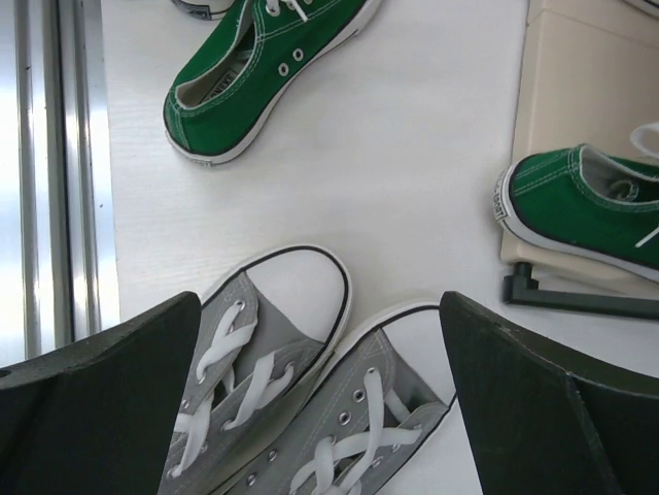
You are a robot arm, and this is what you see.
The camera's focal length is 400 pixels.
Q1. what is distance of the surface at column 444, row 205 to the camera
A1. 34 centimeters

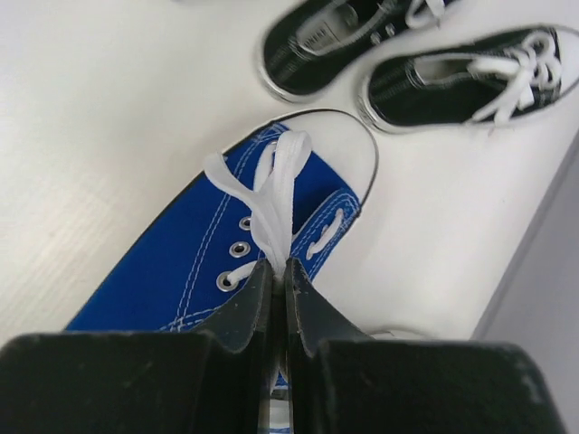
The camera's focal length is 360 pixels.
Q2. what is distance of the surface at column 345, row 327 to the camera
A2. 8 centimeters

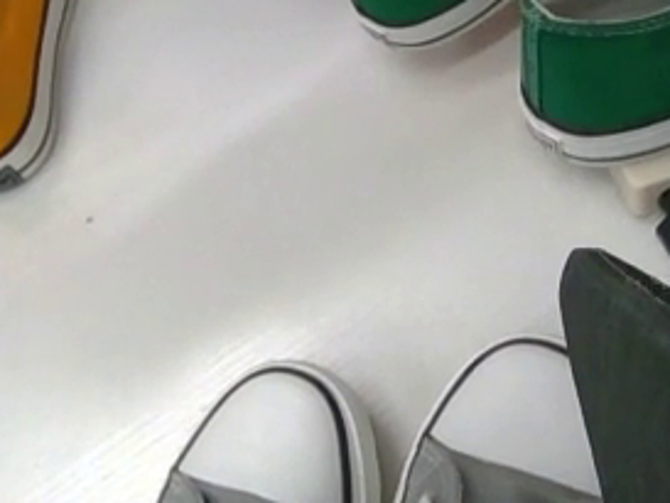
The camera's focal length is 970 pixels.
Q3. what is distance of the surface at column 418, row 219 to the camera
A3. 44 centimeters

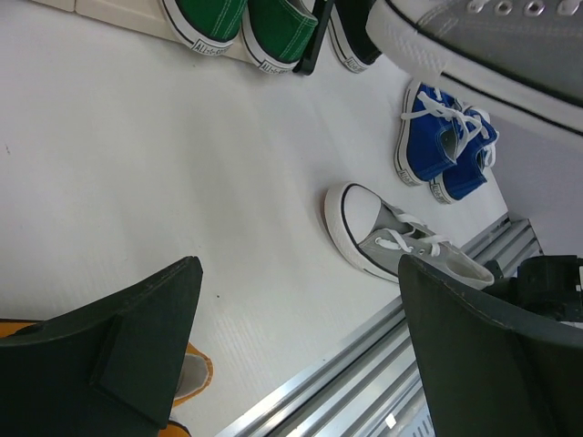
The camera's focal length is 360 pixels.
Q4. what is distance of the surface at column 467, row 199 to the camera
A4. 64 centimeters

